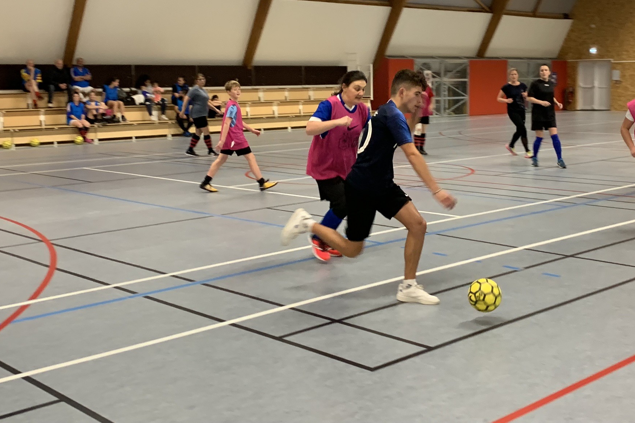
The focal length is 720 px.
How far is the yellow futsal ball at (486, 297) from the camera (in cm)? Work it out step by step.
Endpoints: (484, 278), (484, 312)
Actual size ≈ 23.9 cm
Size in pixels = 312 − 278 = 34 px
Depth = focal length × actual size ÷ size in pixels = 720 × 23.9 ÷ 34 = 506.1 cm
